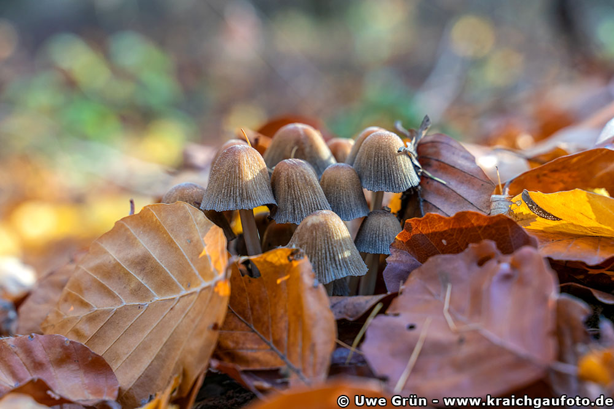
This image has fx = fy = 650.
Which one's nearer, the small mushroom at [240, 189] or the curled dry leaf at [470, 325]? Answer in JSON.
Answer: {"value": "curled dry leaf"}
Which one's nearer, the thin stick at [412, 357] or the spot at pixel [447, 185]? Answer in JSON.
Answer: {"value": "thin stick at [412, 357]"}
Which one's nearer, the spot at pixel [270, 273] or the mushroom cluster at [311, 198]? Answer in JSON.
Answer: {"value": "spot at pixel [270, 273]"}
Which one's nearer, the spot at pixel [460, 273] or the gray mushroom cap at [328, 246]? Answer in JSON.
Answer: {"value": "spot at pixel [460, 273]"}
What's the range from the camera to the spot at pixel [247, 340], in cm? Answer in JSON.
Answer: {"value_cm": 18.4}
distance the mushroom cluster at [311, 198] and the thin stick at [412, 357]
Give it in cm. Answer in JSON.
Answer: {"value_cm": 7.3}
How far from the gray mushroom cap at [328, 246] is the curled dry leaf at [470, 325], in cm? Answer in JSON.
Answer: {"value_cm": 5.7}
